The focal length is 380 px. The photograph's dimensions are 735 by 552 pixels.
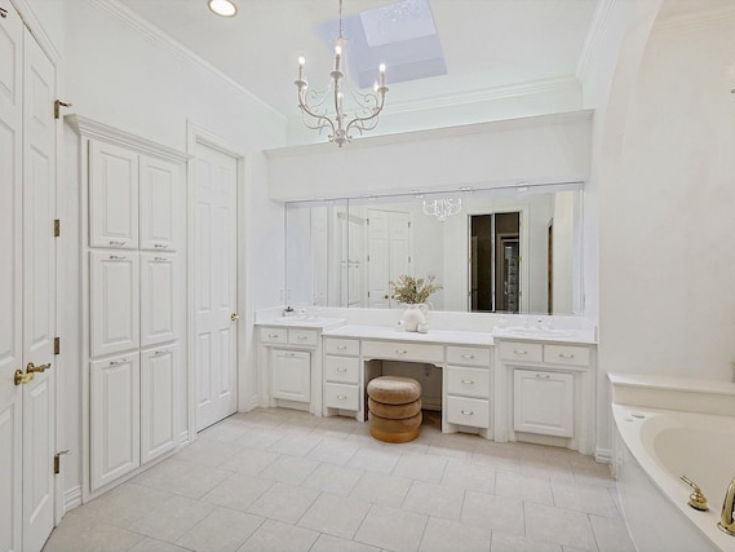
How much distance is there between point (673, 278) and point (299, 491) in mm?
2872

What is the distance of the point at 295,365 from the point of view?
3.73 metres

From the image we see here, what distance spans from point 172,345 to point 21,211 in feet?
4.54

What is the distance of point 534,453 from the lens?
9.48ft

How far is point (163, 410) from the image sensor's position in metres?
2.71

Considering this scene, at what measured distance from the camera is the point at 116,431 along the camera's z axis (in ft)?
7.85

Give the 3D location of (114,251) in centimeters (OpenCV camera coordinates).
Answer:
(-159, -15, 238)

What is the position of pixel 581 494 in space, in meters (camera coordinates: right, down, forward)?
(1.32, 1.34, 2.33)

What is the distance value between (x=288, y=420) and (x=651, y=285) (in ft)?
10.3

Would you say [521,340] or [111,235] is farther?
[521,340]

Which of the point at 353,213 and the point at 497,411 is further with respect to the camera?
the point at 353,213

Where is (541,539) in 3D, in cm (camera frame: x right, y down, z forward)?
(89, 134, 193)

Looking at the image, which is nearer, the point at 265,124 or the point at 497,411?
the point at 497,411

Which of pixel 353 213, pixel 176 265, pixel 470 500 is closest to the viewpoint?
pixel 470 500

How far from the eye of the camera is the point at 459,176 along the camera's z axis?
3.41 m

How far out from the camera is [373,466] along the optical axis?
2.69m

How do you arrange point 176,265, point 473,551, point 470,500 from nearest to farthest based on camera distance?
point 473,551 < point 470,500 < point 176,265

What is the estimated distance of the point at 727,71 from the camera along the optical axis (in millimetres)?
2502

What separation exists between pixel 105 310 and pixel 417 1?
2.85 metres

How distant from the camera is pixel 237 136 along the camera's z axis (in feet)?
12.0

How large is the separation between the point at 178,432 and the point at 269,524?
4.01ft

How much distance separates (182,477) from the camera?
252 centimetres

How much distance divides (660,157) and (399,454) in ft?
9.24
